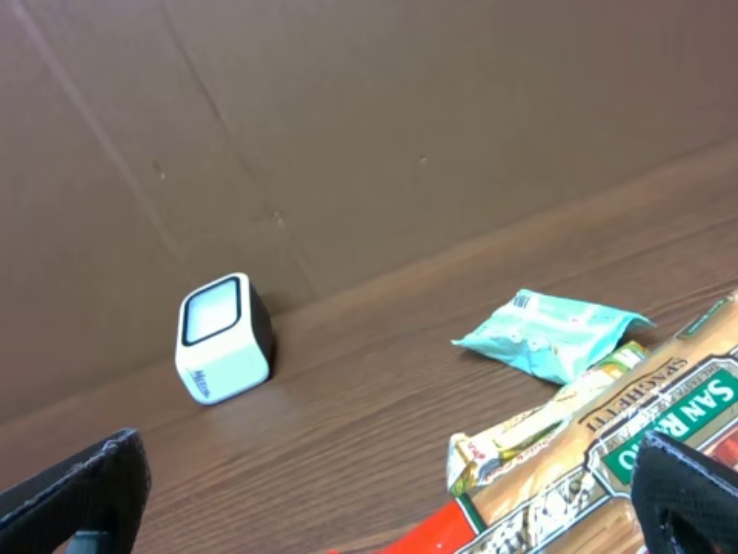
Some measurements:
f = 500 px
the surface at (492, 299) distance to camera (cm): 48.8
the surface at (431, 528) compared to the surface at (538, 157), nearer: surface at (431, 528)
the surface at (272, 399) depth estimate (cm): 50.5
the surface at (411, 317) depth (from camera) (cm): 52.3
